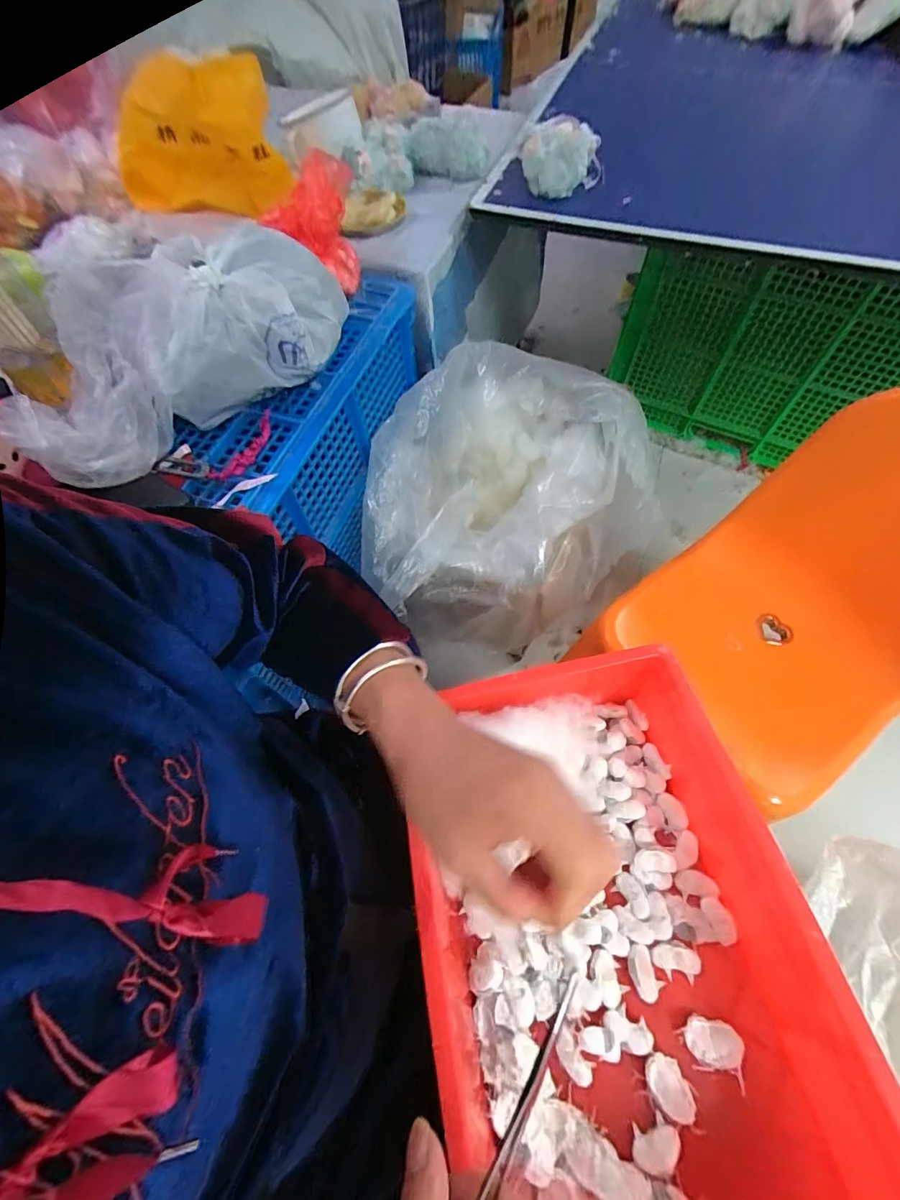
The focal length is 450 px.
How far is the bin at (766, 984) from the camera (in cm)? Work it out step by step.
Endpoints: (683, 674), (683, 1190)
Real size ≈ 37.0 cm
Size in the image = 1190 − 674 = 516 px
Depth = focal length × real size / size in the image = 450 × 37.0 / 516 = 32.3 cm
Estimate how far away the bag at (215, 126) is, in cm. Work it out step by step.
Endpoints: (117, 167), (291, 168)
Real size ≈ 22.6 cm
Size in the image = √((291 − 117)² + (168 − 167)²) = 174 px
Depth = focal length × real size / size in the image = 450 × 22.6 / 174 = 58.4 cm
